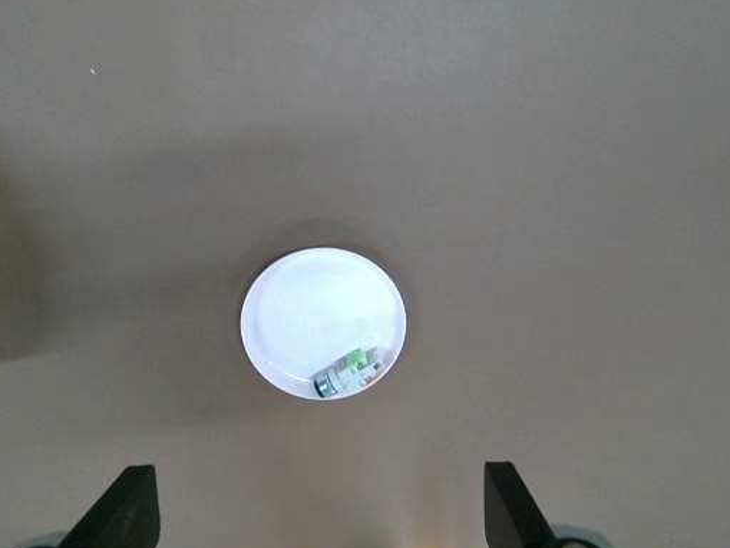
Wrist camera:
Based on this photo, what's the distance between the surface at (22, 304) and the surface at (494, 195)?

0.532 m

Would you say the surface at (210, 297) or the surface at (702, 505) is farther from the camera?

the surface at (702, 505)

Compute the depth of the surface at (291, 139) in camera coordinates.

0.569 m

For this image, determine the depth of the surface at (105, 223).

0.581 m

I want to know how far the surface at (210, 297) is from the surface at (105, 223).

0.135 m

